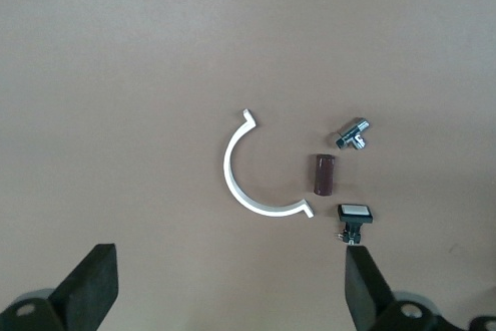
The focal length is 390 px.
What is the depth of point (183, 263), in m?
0.667
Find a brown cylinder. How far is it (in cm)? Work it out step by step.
Position in the image: (325, 161)
Opposite edges: (322, 195), (325, 155)
Size in pixels = sqrt((325 - 322)^2 + (195 - 155)^2) = 40 px
Actual size ≈ 6.3 cm
Distance = focal length * actual size / size in pixels = 390 * 6.3 / 40 = 61.4 cm
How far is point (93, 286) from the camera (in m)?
0.129
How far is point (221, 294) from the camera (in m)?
0.674
